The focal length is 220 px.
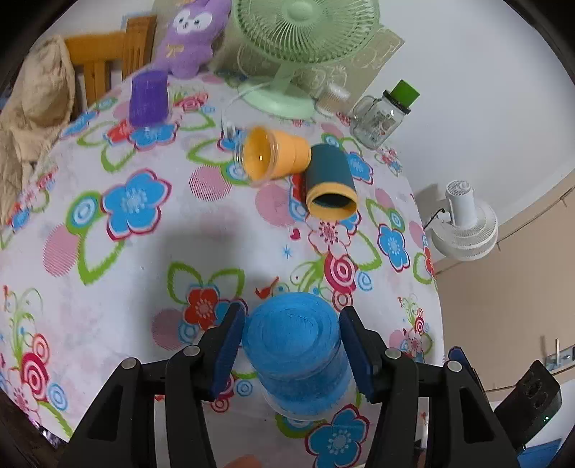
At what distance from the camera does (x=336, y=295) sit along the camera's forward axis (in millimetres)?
251

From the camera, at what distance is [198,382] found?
63 mm

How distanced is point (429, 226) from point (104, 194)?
2.903 feet

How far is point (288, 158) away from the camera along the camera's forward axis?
0.244m

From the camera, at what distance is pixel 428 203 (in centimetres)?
79.5

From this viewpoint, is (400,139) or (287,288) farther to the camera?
(400,139)

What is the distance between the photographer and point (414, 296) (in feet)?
1.017

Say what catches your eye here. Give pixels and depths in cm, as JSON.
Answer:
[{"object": "orange cup", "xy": [273, 154], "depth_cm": 22.5}, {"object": "blue cup", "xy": [298, 345], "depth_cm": 9.8}, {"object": "purple cup", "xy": [149, 97], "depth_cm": 19.8}]

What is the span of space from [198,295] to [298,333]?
0.125 meters

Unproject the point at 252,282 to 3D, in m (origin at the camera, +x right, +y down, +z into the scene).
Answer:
(-0.037, 0.031, 0.218)

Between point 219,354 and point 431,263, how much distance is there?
0.430 metres

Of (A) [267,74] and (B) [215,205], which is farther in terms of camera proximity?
(A) [267,74]

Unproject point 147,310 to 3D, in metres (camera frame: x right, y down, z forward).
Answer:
(-0.127, 0.053, 0.164)

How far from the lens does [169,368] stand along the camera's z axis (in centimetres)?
6.2

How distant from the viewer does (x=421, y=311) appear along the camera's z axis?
11.94 inches

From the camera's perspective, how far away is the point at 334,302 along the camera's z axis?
245 mm

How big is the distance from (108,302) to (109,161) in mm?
182

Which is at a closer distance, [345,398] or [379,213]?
[345,398]
